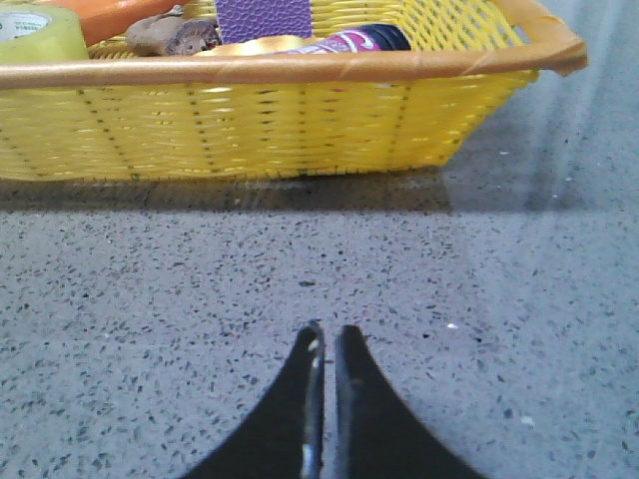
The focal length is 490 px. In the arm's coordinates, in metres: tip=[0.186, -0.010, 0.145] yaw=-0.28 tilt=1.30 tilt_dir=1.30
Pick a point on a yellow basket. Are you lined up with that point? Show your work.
Yellow basket: pixel (301, 119)
Spot straight below the gripper: (334, 451)
Gap right in the image: about -0.006 m
Gap up in the image: about 0.108 m
Image right, in the arm's axes = (cos(yaw), sin(yaw)) = (cos(-0.28), sin(-0.28)) = (0.961, -0.276)
Image up, in the arm's axes = (-sin(yaw), cos(yaw)) = (0.276, 0.961)
Move = gap right * image right + gap up * image up = -0.006 * (0.961, -0.276) + 0.108 * (0.276, 0.961) = (0.024, 0.105) m
Goal = tip + move = (0.186, -0.010) + (0.024, 0.105) = (0.210, 0.095) m
Length of the move = sqrt(0.024^2 + 0.105^2) = 0.108 m
Lined up (within 0.02 m)? 0.108 >= 0.02, so no
